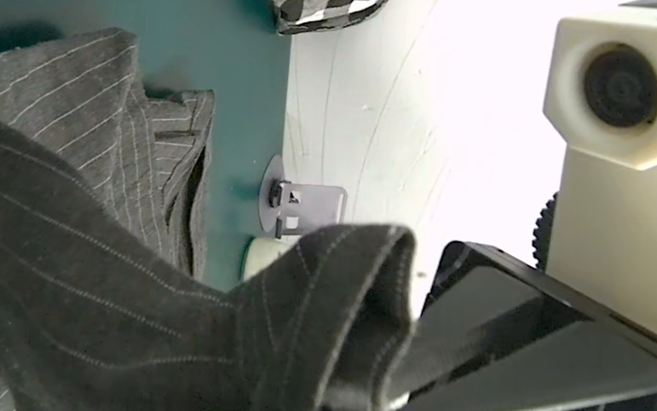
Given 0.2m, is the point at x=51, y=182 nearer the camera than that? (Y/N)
Y
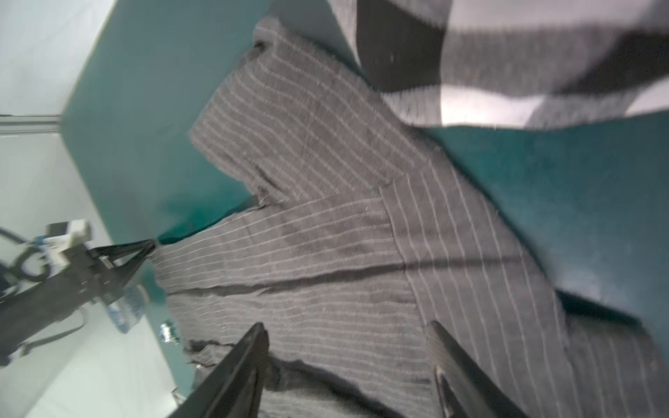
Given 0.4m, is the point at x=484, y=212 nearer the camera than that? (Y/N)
Y
